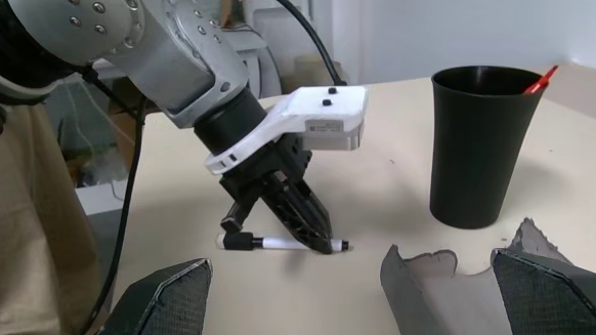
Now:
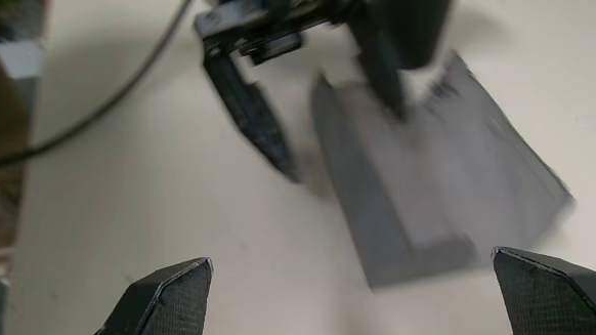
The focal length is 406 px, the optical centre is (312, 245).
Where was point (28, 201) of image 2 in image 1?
out of view
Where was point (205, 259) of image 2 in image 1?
on the gripper
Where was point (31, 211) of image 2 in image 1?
out of view
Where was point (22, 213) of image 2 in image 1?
out of view
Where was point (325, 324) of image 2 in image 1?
out of view
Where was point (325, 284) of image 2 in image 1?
out of view
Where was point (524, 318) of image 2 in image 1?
on the gripper
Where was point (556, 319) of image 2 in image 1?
on the gripper
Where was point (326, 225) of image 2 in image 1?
out of view
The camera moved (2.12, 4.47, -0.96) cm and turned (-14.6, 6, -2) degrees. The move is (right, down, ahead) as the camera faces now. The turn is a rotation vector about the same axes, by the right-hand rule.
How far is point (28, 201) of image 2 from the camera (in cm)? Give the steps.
Same point in image 1: out of view, so can't triangulate
Estimated depth: about 24.5 cm
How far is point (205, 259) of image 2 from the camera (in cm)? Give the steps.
Same point in image 1: it moves with the camera, so can't triangulate
Estimated depth: about 9.7 cm
